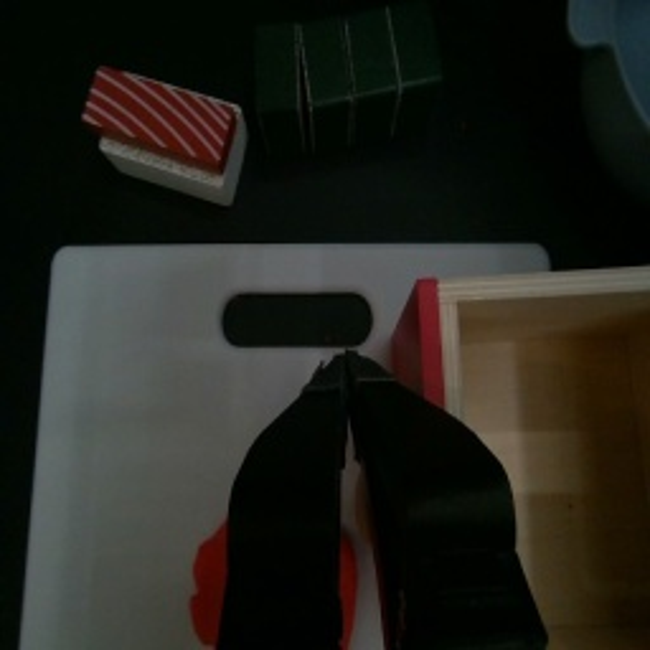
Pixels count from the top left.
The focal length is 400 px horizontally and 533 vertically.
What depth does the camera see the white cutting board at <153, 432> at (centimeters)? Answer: 19.3 centimetres
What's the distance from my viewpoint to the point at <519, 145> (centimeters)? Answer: 20.9 centimetres
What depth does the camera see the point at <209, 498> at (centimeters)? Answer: 18.8 centimetres
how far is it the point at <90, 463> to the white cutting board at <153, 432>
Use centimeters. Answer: 3.3 centimetres
